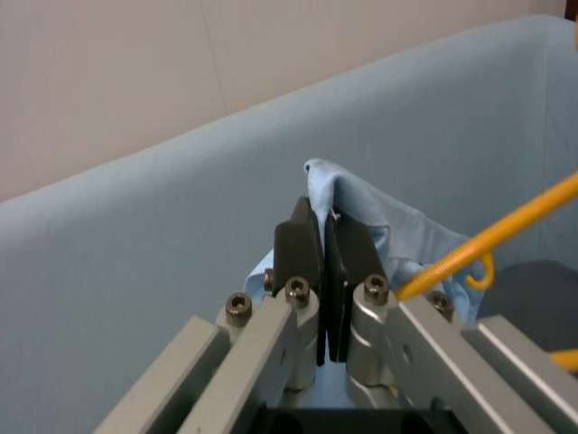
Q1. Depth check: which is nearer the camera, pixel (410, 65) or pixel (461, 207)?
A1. pixel (410, 65)

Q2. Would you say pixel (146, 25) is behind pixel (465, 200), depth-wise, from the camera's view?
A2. no

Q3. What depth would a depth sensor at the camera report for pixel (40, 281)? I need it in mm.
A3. 440

